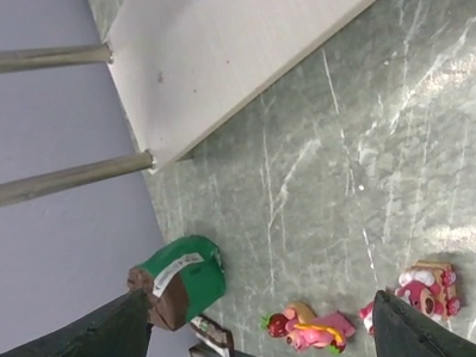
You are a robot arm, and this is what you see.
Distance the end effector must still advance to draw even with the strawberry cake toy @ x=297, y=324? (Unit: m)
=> 0.194
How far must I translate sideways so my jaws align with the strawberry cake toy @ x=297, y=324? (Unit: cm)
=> 2.9 to the right
